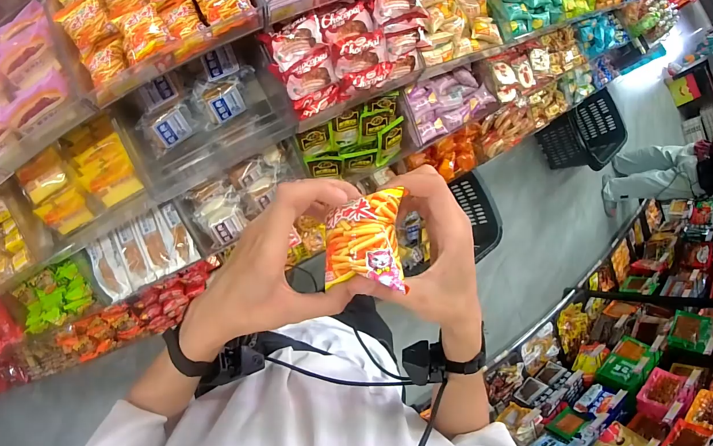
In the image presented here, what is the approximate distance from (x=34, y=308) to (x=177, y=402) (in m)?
0.702

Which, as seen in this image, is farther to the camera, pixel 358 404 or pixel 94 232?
pixel 94 232

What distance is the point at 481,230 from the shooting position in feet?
4.940

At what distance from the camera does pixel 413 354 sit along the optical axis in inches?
14.03

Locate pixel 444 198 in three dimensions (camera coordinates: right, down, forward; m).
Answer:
(0.070, -0.019, 0.273)

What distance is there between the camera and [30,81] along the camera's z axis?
0.338m

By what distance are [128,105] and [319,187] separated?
0.588 meters

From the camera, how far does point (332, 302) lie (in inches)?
10.58

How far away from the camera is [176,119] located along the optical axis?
0.616 m

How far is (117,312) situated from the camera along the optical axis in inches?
31.03

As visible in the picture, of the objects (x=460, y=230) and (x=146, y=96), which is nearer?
(x=460, y=230)

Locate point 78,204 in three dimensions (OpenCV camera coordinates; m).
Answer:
(-0.554, -0.029, 0.554)

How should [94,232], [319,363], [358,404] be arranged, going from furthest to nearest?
[94,232], [319,363], [358,404]

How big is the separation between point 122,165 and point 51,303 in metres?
0.452

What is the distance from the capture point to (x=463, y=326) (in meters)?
0.319

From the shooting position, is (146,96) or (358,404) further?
(146,96)

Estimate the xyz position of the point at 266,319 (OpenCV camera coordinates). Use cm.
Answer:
(-6.9, 7.7, 26.8)

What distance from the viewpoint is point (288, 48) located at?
0.523 meters

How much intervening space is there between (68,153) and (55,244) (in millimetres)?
229

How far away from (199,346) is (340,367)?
241 millimetres

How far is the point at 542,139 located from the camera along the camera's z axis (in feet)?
6.604

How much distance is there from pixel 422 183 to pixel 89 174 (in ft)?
2.132

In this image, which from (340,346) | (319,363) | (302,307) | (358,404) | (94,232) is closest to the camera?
(302,307)
